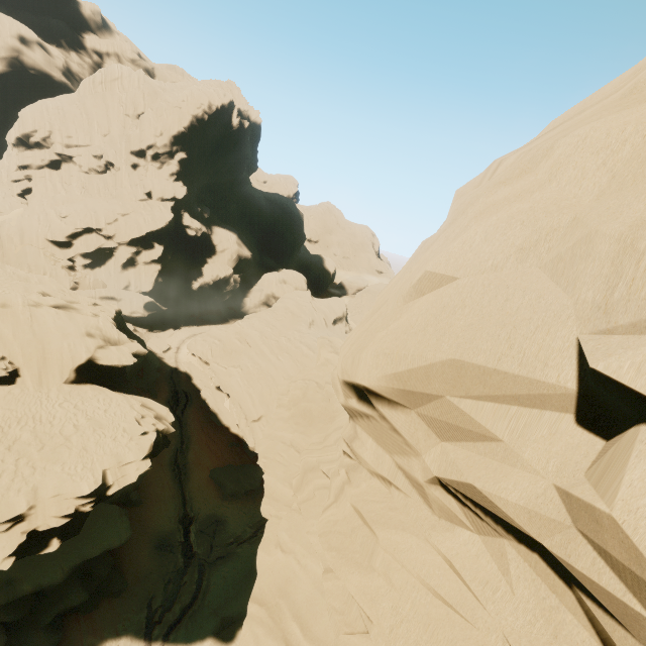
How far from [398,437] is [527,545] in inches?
92.0

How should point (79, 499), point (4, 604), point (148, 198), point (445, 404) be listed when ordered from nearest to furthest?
point (445, 404) < point (79, 499) < point (4, 604) < point (148, 198)

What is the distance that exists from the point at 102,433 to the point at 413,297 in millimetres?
20071

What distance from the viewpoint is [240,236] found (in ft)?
239

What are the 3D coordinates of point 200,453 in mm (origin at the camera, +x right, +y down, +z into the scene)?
(-15069, 16061, 39688)

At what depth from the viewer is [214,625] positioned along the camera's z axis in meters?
25.2

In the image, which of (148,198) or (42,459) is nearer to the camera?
(42,459)

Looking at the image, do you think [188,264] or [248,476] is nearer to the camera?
[248,476]

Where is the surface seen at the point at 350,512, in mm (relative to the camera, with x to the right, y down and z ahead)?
(668, 4557, 7777)

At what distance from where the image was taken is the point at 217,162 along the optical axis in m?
66.8

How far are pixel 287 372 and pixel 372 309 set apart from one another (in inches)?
1486

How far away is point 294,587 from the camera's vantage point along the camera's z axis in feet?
38.1

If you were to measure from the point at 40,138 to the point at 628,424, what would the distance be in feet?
289

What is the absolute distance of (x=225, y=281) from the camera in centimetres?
6744

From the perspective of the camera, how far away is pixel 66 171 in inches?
2462

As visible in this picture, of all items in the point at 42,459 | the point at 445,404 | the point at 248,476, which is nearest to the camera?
the point at 445,404

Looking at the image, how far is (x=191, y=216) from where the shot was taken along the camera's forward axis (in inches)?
2501

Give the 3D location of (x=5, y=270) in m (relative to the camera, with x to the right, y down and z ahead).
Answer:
(-31.73, -5.30, 32.28)

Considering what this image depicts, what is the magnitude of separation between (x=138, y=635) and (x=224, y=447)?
18.3 metres

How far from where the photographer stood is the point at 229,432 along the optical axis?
4191 centimetres

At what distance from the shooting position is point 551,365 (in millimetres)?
3336

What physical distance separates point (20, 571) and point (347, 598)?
86.4ft

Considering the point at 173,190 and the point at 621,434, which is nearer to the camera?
the point at 621,434
